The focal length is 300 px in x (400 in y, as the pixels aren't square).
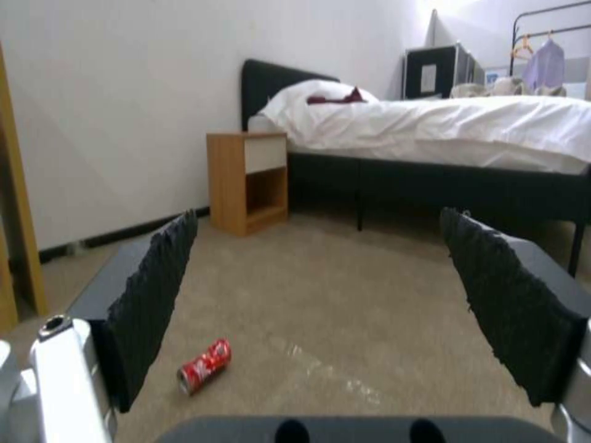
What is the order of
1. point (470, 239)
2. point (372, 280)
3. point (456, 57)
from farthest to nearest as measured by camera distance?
point (456, 57) → point (372, 280) → point (470, 239)

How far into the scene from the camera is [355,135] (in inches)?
69.80

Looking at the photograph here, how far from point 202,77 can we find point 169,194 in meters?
0.65

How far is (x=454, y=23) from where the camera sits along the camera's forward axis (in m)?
5.50

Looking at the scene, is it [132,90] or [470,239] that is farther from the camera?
[132,90]

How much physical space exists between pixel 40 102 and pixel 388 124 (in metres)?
1.73

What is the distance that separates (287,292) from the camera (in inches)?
47.38

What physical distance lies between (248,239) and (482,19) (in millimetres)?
5678

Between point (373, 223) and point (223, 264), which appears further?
point (373, 223)

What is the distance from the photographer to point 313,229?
1.88 meters

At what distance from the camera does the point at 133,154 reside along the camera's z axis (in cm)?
175.6

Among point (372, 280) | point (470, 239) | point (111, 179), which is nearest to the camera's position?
point (470, 239)

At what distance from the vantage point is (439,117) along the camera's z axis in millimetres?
1488

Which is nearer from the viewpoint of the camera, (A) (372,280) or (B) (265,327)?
(B) (265,327)

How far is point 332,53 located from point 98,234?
8.609 feet

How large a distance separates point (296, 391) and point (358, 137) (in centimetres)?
127.9

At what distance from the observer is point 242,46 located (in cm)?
229.6

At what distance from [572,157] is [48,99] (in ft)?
7.56

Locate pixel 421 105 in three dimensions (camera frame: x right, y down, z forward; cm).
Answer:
(66.5, -47.0, 157.6)

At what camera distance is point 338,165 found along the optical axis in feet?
6.19

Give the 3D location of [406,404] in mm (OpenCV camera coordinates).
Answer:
(267, 324, 721)

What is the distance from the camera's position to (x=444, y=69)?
4.58 meters

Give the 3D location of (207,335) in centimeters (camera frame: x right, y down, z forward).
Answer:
(-27.7, 26.4, 96.1)
